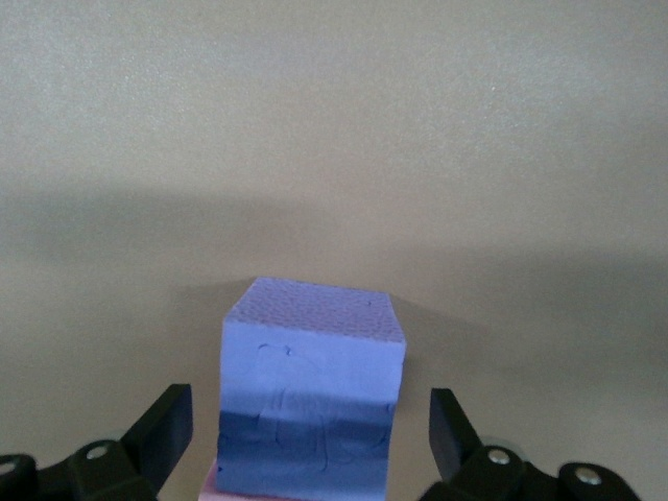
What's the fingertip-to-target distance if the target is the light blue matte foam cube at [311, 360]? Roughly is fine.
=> Close to 5 centimeters.
